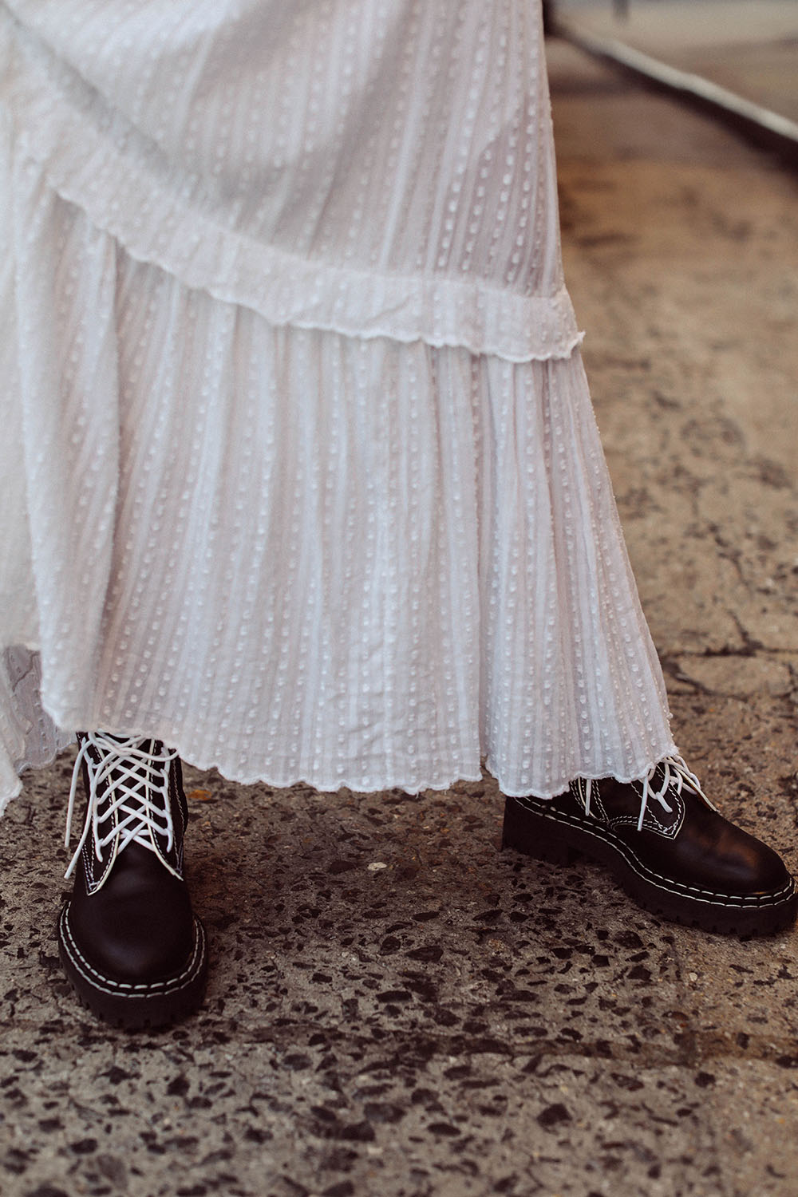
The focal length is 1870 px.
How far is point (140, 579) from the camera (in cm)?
130.7
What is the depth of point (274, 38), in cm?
123.2
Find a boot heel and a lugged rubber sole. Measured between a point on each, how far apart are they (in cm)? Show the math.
Boot heel: pixel (534, 837), depth ≈ 153.2 cm
Lugged rubber sole: pixel (136, 996), depth ≈ 131.6 cm
Gap across the image ≈ 30.8 cm
Depth gap = 153.2 − 131.6 = 21.6 cm
Total distance = √(gap across the image² + depth gap²) = √(30.8² + 21.6²) = 37.6 cm
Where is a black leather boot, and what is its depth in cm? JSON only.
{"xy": [131, 887], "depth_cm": 136.1}
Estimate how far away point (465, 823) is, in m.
1.61
